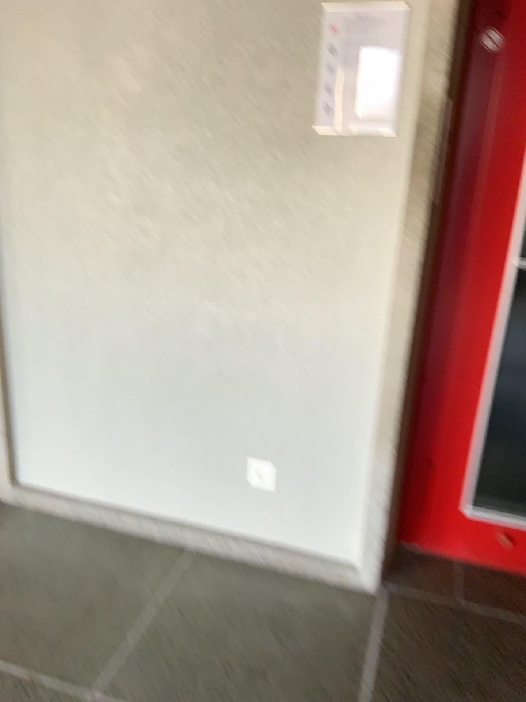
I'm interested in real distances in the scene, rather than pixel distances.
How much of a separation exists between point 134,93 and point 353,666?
1763 mm

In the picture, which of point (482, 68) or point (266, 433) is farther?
point (266, 433)

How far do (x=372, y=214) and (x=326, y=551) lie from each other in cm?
112

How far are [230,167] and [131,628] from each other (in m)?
1.39

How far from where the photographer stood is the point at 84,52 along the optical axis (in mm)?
1738

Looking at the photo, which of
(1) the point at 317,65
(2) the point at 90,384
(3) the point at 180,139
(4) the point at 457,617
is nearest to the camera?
(1) the point at 317,65

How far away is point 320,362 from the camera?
179 centimetres

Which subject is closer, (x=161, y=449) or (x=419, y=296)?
(x=419, y=296)

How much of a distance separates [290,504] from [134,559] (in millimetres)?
581

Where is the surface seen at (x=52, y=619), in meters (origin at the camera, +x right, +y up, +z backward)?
(-0.64, -0.81, -1.77)

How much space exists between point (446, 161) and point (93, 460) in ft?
5.17

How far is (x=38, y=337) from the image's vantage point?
6.87 feet

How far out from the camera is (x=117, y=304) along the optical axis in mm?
1950

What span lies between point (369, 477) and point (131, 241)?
3.47 ft

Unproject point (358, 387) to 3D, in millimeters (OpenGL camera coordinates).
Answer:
(286, -114, -1777)

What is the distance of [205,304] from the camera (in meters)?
1.85

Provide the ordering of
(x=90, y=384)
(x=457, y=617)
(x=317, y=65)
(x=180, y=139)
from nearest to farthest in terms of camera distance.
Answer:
(x=317, y=65), (x=180, y=139), (x=457, y=617), (x=90, y=384)

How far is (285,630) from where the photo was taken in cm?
177

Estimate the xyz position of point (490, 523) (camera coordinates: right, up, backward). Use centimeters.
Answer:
(78, -60, -203)

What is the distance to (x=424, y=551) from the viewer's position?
7.02 ft

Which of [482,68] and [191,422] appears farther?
[191,422]

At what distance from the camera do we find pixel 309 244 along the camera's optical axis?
66.9 inches

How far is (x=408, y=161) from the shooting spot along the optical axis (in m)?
1.54
